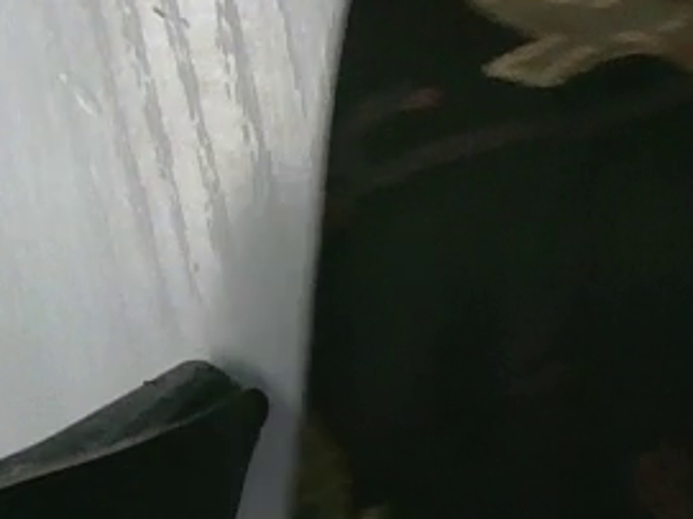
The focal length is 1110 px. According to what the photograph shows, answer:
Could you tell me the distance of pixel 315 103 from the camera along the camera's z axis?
149mm

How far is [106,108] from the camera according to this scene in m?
0.15

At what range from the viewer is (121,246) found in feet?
0.51

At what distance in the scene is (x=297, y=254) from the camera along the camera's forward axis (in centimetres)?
15.2

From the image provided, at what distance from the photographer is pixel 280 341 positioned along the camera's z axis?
0.15 metres

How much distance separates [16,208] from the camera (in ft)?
0.52

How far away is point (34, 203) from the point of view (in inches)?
6.18

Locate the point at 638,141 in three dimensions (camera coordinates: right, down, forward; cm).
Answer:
(2.4, -1.0, 8.7)

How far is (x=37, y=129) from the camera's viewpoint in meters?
0.16

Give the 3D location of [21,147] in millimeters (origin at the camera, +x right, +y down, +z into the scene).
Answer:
(-42, -15, 156)

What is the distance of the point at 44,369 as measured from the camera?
0.16m

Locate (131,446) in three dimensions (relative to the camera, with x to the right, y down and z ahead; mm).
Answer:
(-21, 19, 116)
